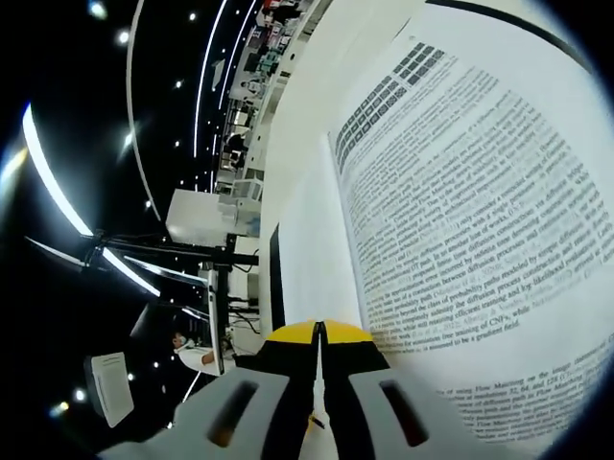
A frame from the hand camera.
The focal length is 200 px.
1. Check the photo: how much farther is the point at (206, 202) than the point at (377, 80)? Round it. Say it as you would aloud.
three hundred ninety-eight centimetres
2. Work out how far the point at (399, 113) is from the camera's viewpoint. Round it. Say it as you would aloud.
ten centimetres
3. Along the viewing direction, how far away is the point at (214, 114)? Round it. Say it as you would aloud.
four hundred sixty-four centimetres
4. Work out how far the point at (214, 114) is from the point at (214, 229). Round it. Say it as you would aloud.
three hundred fifty-eight centimetres
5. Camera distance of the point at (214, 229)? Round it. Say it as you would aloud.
three hundred ninety-one centimetres
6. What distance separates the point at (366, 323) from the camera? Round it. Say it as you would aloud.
eleven centimetres
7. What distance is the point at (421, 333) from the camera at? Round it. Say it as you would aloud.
seven centimetres
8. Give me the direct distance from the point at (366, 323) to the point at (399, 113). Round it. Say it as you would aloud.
thirteen centimetres
